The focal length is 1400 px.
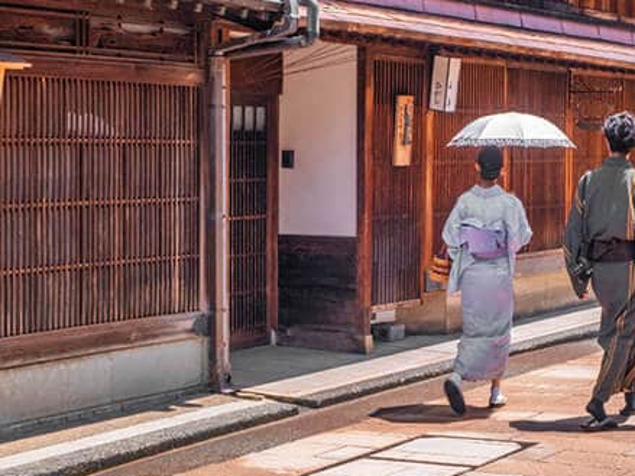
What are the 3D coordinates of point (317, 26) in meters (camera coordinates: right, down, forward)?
(0.00, -1.81, 12.01)

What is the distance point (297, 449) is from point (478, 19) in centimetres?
747

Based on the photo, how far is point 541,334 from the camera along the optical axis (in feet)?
53.0

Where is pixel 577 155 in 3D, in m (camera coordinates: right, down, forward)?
(3.56, -1.13, 19.00)

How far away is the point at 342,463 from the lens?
962cm

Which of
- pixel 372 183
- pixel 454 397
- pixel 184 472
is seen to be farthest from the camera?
pixel 372 183

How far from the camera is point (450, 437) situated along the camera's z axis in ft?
34.2

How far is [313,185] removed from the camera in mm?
15013

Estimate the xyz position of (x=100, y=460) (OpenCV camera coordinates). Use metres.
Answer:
(-1.47, 1.52, 9.75)

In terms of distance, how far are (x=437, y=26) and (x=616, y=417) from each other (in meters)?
5.20

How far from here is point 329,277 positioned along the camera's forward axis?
14882mm

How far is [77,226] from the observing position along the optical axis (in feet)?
36.6

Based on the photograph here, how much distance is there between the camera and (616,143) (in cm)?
1049

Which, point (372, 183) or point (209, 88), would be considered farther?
point (372, 183)

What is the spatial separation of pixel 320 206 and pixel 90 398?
444 cm

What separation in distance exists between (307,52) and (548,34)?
4212 mm

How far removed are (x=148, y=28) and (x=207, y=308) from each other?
8.14 ft

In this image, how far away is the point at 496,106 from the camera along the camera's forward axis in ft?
55.7

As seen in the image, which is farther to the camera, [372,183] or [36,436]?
[372,183]

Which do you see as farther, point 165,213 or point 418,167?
point 418,167

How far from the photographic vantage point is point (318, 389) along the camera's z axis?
1233cm

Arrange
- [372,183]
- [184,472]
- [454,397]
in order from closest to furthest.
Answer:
1. [184,472]
2. [454,397]
3. [372,183]

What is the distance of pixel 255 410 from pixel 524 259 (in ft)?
23.5
